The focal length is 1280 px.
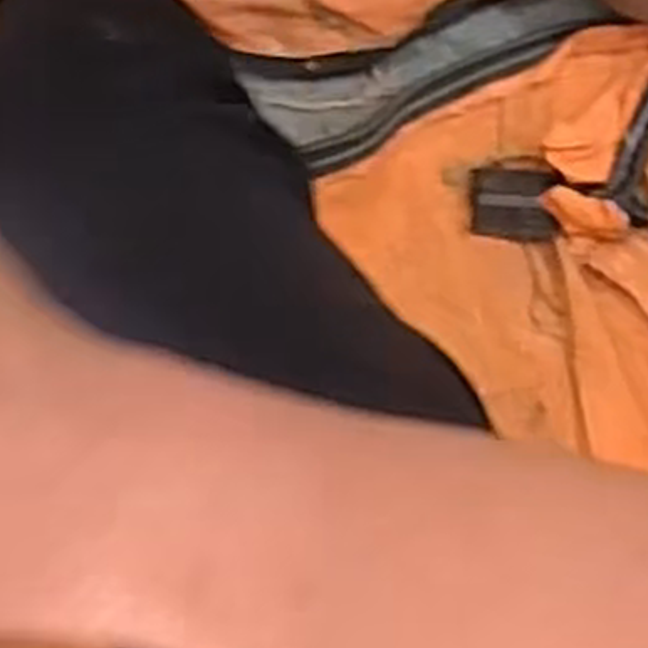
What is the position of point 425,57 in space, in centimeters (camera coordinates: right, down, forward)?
(5.8, -15.4, 74.5)

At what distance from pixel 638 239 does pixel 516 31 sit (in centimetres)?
13.8

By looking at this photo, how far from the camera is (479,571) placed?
0.775ft

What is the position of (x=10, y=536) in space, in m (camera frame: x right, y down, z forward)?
(-0.048, 0.033, 0.195)

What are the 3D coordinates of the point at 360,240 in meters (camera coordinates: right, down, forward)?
(0.020, -0.047, 0.723)

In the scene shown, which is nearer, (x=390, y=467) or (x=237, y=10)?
(x=390, y=467)

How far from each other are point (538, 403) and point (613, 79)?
7.47 inches

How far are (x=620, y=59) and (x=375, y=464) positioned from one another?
57.6cm

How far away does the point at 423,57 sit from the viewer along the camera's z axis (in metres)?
0.744

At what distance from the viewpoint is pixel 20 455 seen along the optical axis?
194 millimetres

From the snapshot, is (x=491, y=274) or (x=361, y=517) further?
(x=491, y=274)

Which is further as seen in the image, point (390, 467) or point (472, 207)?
point (472, 207)

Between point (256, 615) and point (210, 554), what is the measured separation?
0.045 feet

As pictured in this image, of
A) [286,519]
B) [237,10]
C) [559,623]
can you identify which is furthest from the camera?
[237,10]

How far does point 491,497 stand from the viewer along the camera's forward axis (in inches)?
9.40

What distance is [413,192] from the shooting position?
0.732m

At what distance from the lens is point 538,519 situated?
0.241 metres

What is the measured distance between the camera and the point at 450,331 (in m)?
0.741

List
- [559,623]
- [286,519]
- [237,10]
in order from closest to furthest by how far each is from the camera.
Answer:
1. [286,519]
2. [559,623]
3. [237,10]

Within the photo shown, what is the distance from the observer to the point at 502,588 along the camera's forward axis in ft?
0.782

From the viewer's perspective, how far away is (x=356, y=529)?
8.81 inches

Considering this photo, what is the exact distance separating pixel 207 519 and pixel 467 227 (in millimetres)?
549

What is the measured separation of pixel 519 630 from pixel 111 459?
0.279 feet
